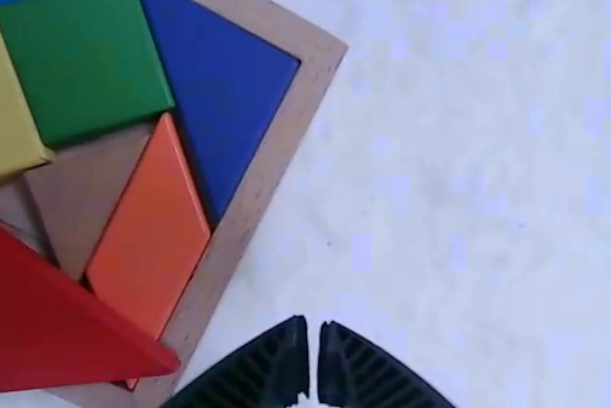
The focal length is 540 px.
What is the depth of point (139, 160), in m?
0.146
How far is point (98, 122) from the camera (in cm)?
14.3
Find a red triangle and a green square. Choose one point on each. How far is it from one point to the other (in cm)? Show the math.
Red triangle: pixel (24, 327), depth ~ 14.0 cm
Green square: pixel (81, 47), depth ~ 14.2 cm
Gap across the image ~ 7.4 cm
Depth gap = 14.2 - 14.0 = 0.2 cm
Total distance = sqrt(gap across the image**2 + depth gap**2) = sqrt(7.4**2 + 0.2**2) = 7.4 cm
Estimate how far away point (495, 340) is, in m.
0.166
